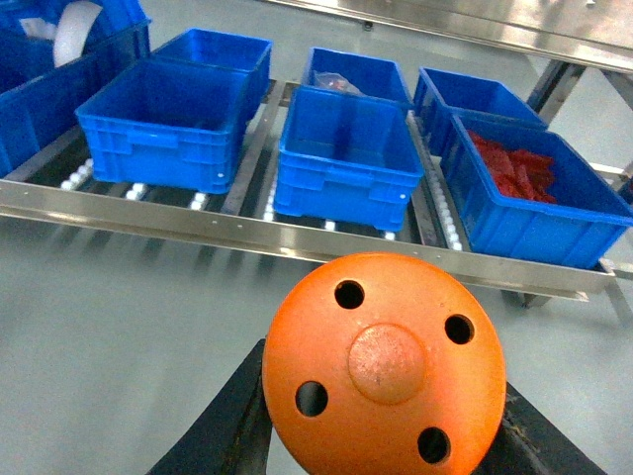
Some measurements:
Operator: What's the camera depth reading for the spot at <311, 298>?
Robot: About 8 centimeters.
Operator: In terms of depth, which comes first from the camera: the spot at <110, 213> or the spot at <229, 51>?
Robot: The spot at <110, 213>, I think.
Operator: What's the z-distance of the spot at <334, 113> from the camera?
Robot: Roughly 120 centimeters.
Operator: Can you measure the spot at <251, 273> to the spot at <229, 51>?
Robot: Roughly 90 centimeters.
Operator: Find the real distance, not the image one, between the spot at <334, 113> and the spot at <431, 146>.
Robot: About 36 centimeters apart.
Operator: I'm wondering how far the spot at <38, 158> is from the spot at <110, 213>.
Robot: That's roughly 24 centimeters.
